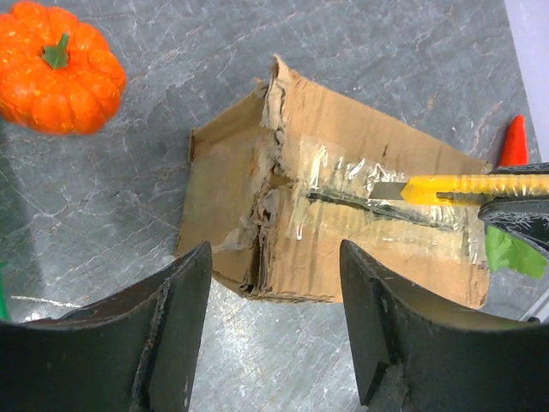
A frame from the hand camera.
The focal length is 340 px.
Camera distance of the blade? Roughly 19.2 cm from the viewpoint.
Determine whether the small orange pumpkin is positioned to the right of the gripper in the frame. no
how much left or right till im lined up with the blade Around 6.6 cm to the right.
